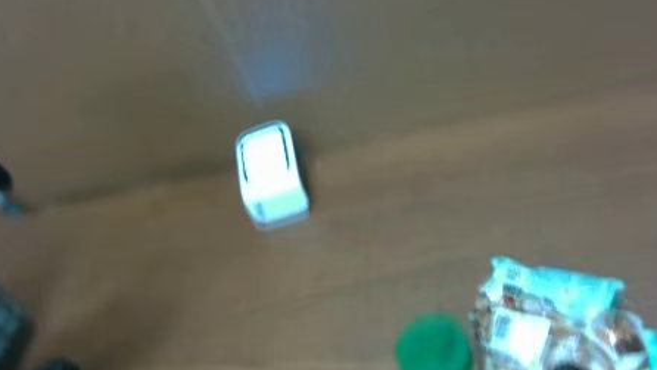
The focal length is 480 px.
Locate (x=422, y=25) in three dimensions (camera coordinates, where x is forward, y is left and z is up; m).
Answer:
(0.628, -0.120, 0.204)

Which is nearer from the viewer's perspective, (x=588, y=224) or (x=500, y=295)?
(x=500, y=295)

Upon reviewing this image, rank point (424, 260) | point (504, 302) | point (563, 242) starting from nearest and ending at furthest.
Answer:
1. point (504, 302)
2. point (563, 242)
3. point (424, 260)

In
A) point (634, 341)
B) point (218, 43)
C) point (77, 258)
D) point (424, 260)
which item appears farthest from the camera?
point (77, 258)

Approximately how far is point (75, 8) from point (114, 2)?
0.208 feet

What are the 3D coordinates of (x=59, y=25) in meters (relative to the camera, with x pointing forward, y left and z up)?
(0.705, 0.398, 0.235)

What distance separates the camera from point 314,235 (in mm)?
668

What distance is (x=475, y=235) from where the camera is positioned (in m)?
0.575

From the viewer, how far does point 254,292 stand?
633mm

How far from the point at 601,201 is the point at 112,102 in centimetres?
73.2

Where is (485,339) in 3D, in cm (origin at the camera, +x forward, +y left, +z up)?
(44.4, -14.7, -14.5)

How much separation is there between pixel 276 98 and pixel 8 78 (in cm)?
46.2

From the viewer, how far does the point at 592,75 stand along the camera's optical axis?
0.642 meters

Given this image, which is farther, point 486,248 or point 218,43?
point 218,43

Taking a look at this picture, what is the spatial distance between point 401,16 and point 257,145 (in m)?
0.271

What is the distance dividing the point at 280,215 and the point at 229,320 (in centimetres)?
17.2

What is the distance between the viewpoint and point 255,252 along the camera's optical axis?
2.245 ft

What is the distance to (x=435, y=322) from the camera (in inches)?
16.54

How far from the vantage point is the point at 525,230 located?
1.824 ft

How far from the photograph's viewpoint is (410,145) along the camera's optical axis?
2.400ft

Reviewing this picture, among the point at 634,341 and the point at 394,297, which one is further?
the point at 394,297

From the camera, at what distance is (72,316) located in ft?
2.380

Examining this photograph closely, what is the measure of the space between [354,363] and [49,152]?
28.97 inches
